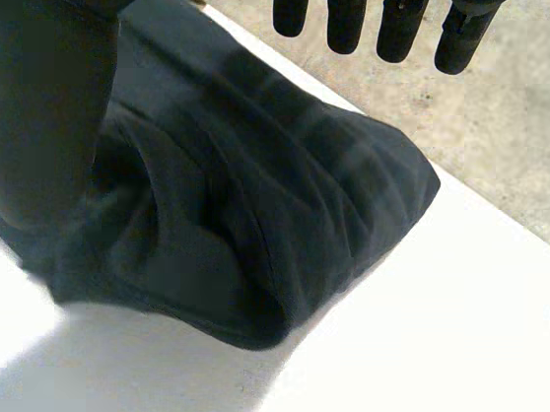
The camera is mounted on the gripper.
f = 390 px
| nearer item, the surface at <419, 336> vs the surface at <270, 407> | the surface at <270, 407> |
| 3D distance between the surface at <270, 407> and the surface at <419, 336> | 120 millimetres |
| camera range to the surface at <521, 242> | 514 millimetres |
